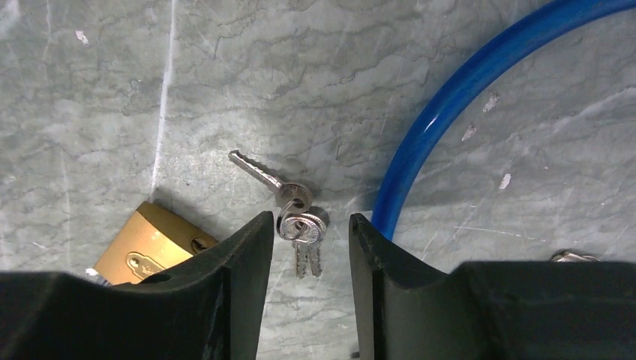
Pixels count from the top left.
Question: Does a rightward nudge carry the brass padlock @ [157, 240] away from the centre or toward the centre of the image? Return JSON.
Answer: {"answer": "toward the centre"}

Question: From the camera's view, does putting your hand on the right side of the key @ [290, 191] and pushing move the key @ [290, 191] toward the brass padlock @ [157, 240]? Return JSON.
Answer: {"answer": "yes"}

